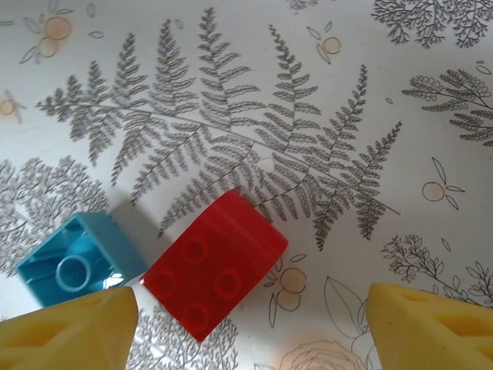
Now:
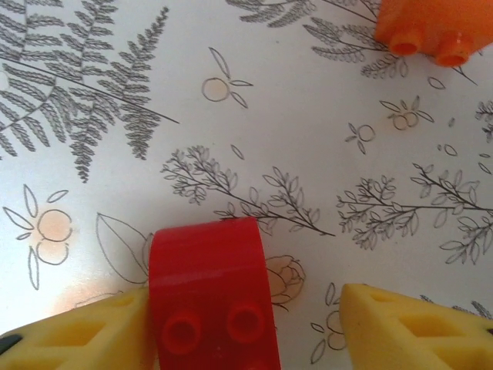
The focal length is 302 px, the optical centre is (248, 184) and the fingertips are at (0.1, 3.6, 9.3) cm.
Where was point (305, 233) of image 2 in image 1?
out of view
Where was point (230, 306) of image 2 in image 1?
out of view
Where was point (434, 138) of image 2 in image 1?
out of view
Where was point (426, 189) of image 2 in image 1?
out of view
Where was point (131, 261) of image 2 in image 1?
[348, 319]
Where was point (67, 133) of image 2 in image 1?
[312, 211]
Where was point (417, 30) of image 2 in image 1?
out of view
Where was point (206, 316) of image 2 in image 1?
out of view
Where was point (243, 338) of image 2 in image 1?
out of view
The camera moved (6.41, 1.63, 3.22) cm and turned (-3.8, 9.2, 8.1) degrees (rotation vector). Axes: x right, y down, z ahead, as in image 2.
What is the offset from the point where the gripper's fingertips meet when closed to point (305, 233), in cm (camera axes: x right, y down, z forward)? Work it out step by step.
In image 1: out of view, so can't triangulate
Estimated depth ≈ 10.0 cm
Right of the camera = (x - centre x) × depth / focal length = (305 - 248) × 10.0 / 302 = 1.9 cm
Down from the camera = (y - centre y) × depth / focal length = (233 - 184) × 10.0 / 302 = 1.6 cm
From the fingertips = (right, down, depth) - fingertips = (1.9, 1.6, 10.0) - (0.1, 3.6, 9.3) = (1.8, -2.0, 0.7) cm
Is that point where the fingertips would close? maybe
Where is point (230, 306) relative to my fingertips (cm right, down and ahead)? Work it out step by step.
In image 1: out of view, so can't triangulate
Estimated depth ≈ 7.5 cm
Right of the camera = (x - centre x) × depth / focal length = (230 - 248) × 7.5 / 302 = -0.4 cm
Down from the camera = (y - centre y) × depth / focal length = (306 - 184) × 7.5 / 302 = 3.0 cm
From the fingertips = (right, down, depth) - fingertips = (-0.4, 3.0, 7.5) - (0.1, 3.6, 9.3) = (-0.5, -0.6, -1.8) cm
Is that point where the fingertips would close? maybe
